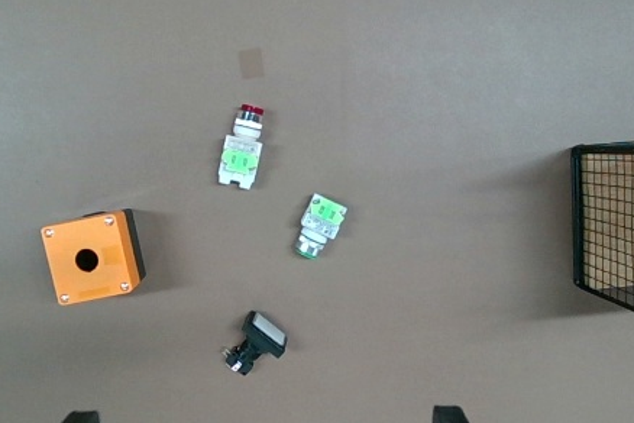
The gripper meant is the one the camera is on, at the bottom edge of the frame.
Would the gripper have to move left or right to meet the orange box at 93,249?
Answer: left
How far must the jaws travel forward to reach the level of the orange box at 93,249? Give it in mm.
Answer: 364
